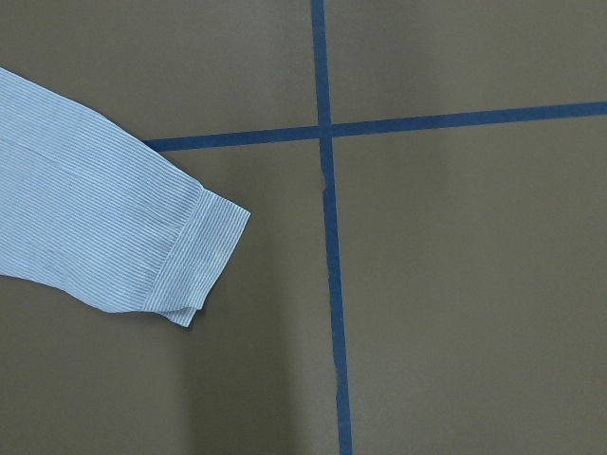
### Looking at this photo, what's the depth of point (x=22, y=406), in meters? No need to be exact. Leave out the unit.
0.36

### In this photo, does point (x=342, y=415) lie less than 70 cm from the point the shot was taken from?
Yes.

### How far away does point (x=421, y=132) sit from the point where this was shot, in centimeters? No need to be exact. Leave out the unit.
34

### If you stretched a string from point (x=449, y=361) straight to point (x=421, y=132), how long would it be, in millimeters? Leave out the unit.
177

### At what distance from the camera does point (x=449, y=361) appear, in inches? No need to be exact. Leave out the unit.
13

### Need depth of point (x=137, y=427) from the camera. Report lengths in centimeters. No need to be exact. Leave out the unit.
35

